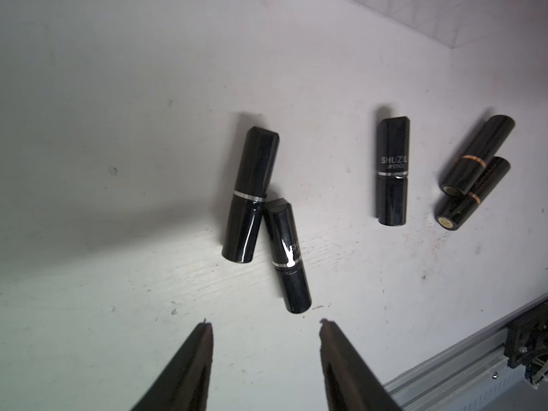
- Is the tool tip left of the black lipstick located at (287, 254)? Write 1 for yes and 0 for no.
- 1
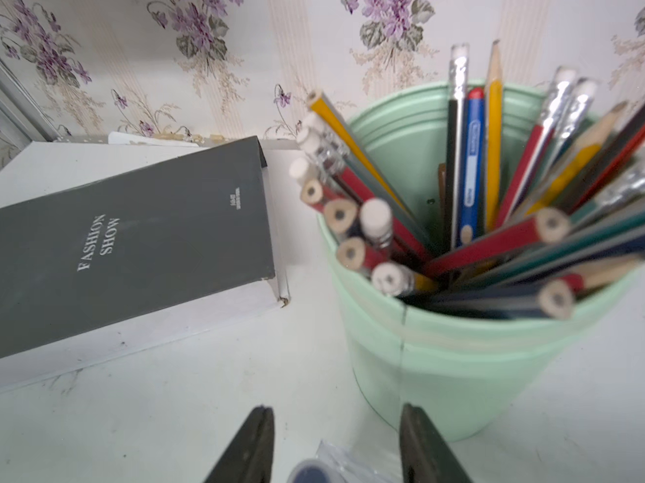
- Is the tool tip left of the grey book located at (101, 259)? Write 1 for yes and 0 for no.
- 0
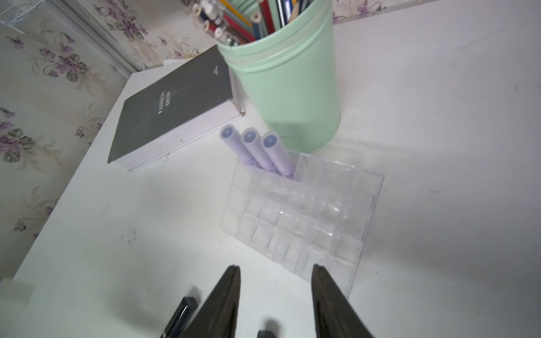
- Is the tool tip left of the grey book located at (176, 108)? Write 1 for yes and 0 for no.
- 0
